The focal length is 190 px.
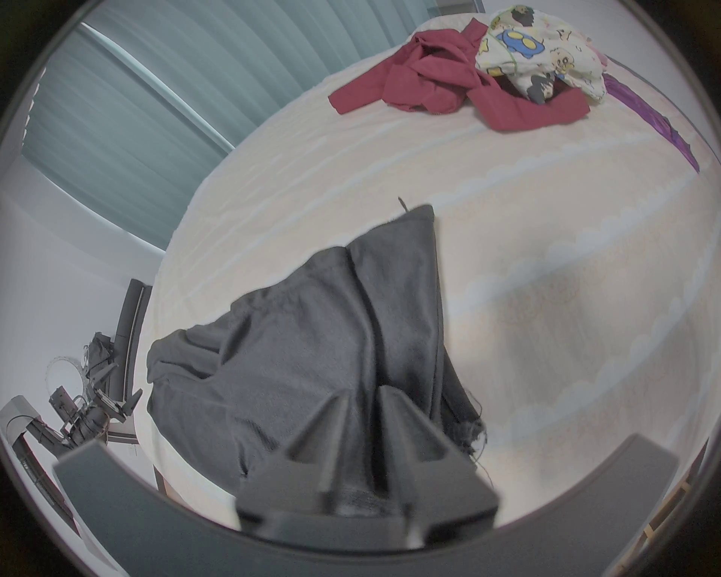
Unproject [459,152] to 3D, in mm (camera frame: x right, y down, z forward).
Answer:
(90, -124, 143)

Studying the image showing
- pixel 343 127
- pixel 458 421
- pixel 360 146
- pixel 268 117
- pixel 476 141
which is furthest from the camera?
pixel 268 117

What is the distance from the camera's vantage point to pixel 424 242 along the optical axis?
139 mm

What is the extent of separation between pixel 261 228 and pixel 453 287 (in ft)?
0.81

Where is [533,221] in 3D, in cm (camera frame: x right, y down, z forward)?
(11.5, -4.5, 9.8)

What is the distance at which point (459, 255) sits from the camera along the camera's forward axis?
0.12 metres

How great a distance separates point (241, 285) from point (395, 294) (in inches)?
7.44

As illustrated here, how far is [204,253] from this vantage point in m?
0.34

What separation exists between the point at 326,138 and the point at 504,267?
325 millimetres

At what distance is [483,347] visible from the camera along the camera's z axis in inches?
3.65

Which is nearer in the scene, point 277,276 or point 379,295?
point 379,295

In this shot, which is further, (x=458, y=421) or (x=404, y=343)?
(x=404, y=343)

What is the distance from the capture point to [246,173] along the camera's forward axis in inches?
16.43

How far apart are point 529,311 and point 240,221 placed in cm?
38.7

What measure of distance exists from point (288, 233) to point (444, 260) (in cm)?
16.8

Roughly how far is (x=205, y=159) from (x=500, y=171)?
6.141ft

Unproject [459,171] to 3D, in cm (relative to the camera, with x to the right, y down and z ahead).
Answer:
(8.3, -9.7, 13.6)

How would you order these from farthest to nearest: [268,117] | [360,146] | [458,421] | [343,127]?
[268,117] → [343,127] → [360,146] → [458,421]

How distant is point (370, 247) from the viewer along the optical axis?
158 millimetres

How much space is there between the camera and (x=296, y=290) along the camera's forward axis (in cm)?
17.5

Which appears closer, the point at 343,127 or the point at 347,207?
the point at 347,207

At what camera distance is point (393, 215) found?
0.494 ft

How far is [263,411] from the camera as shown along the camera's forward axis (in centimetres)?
14.8
